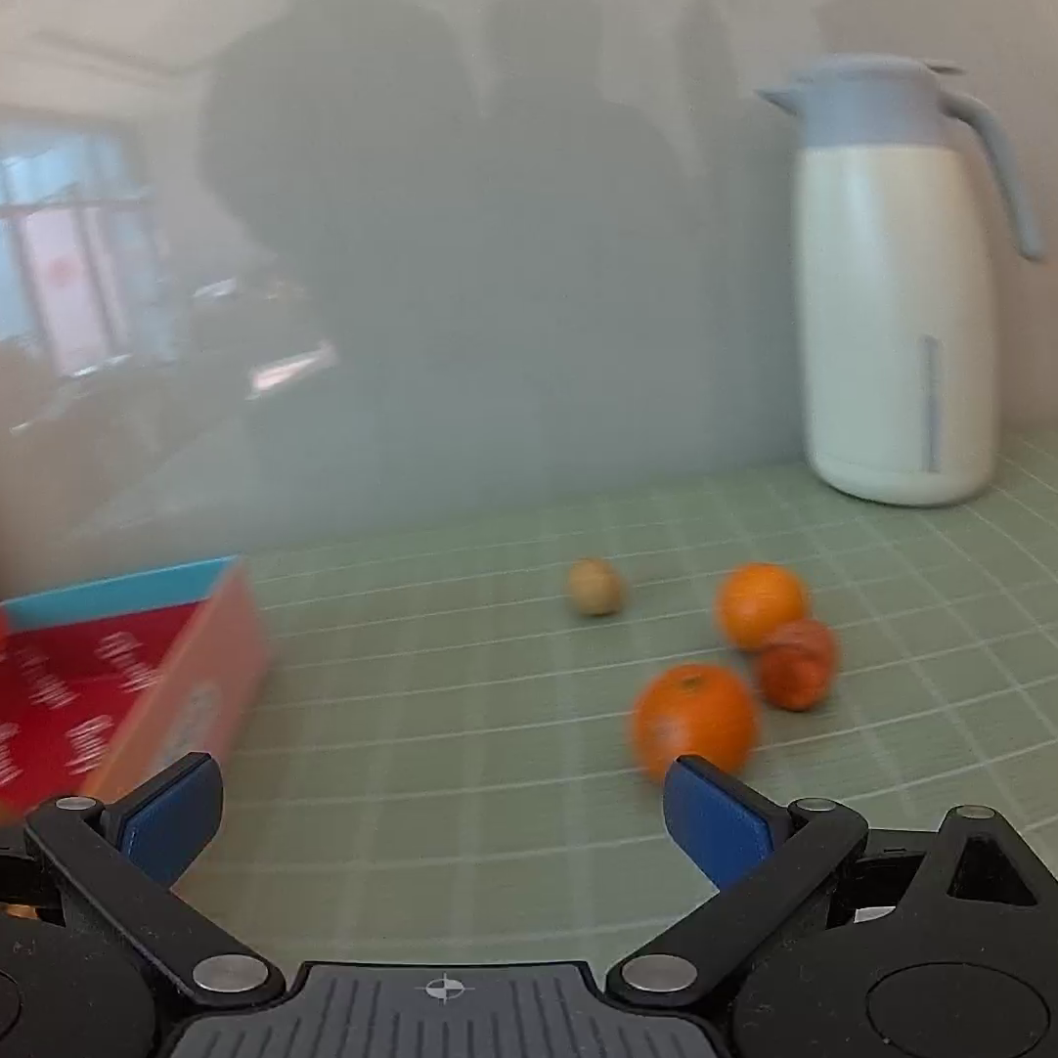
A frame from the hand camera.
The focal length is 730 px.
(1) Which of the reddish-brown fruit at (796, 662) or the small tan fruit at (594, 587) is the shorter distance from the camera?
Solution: The reddish-brown fruit.
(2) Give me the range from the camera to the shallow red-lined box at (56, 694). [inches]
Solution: Approx. 14.8 in.
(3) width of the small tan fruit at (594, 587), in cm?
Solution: Approx. 2.9 cm.
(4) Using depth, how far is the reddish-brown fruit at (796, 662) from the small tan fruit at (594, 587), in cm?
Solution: Approx. 11.4 cm.
